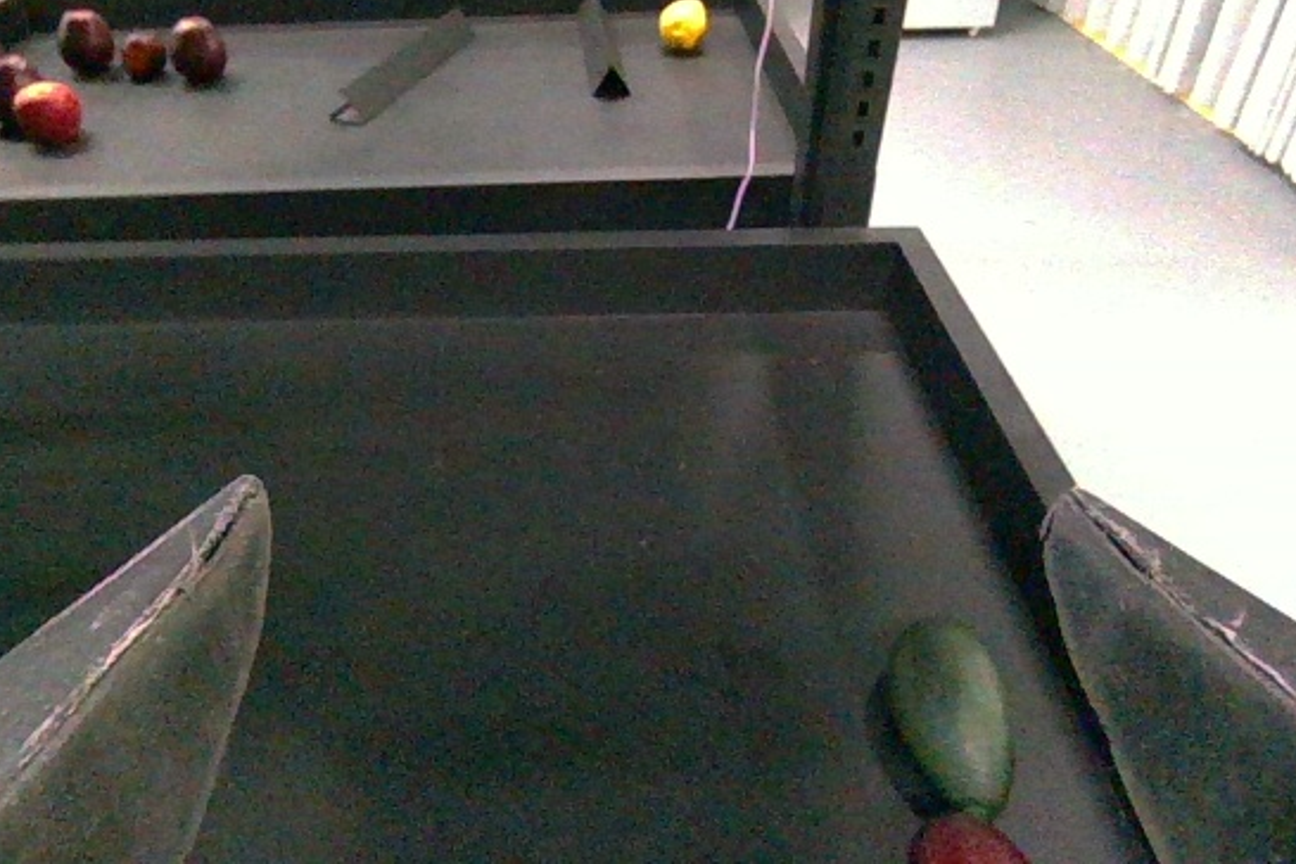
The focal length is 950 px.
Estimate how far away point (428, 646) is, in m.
0.544
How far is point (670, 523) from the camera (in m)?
0.622
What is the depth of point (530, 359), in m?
0.775
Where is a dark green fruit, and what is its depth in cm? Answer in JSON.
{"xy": [950, 718], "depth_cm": 45.7}
